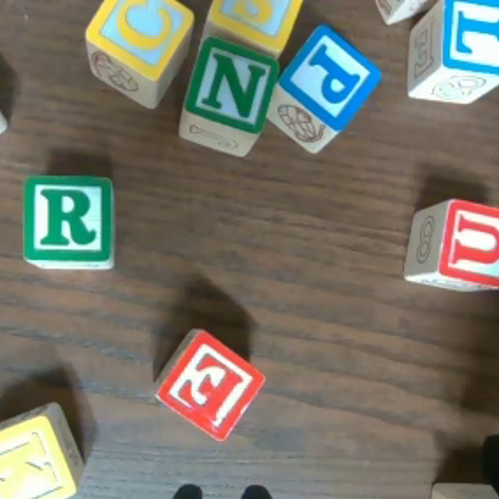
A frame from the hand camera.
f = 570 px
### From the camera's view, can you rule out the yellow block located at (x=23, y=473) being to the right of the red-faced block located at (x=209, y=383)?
Yes

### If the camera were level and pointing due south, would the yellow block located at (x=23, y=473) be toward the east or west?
East

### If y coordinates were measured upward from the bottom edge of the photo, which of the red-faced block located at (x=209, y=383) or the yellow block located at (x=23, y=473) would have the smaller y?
The yellow block

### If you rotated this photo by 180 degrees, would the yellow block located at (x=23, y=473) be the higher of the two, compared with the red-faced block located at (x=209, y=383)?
Yes

